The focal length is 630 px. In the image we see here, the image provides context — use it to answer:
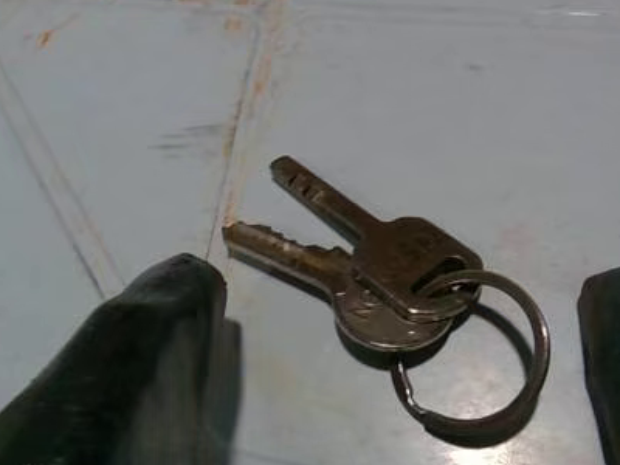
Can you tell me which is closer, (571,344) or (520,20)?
(571,344)

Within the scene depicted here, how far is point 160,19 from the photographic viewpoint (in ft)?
0.534

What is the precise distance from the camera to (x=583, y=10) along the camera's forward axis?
0.450ft

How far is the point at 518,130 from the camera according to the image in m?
0.122

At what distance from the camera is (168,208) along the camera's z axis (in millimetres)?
128

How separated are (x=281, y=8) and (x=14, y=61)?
7.0 centimetres

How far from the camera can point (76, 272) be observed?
4.86 inches

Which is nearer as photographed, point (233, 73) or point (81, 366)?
point (81, 366)

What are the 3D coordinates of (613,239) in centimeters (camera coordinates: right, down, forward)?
(5.3, 0.1, 10.6)

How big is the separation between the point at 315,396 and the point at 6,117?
104mm

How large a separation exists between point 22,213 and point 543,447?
111mm

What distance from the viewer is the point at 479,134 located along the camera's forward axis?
0.124 m

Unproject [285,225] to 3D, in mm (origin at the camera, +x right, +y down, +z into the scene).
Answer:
(-4, -1, 121)

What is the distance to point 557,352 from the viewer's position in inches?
3.84

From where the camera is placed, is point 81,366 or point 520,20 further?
point 520,20

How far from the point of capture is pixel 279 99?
0.139 m

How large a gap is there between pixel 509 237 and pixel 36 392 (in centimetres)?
7.9
